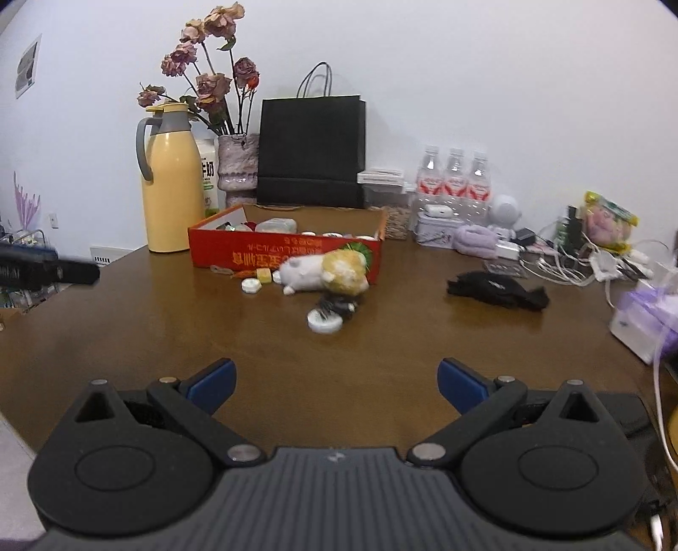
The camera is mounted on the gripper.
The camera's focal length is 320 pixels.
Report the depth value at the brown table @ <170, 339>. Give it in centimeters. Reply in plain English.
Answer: In camera coordinates, the brown table @ <170, 339> has a depth of 32.4 centimeters.
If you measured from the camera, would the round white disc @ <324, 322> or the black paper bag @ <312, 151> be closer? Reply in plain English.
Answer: Of the two, the round white disc @ <324, 322> and the black paper bag @ <312, 151>, the one nearest the camera is the round white disc.
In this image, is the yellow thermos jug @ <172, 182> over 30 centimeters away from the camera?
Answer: yes
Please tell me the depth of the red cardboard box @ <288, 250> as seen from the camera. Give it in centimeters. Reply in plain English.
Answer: The distance from the camera to the red cardboard box @ <288, 250> is 47.4 centimeters.
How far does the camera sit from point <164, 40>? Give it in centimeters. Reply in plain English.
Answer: The estimated depth of point <164, 40> from the camera is 68.4 centimeters.
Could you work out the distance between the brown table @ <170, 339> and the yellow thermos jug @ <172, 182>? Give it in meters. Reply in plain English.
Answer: The segment joining the brown table @ <170, 339> and the yellow thermos jug @ <172, 182> has a length of 0.359 meters.
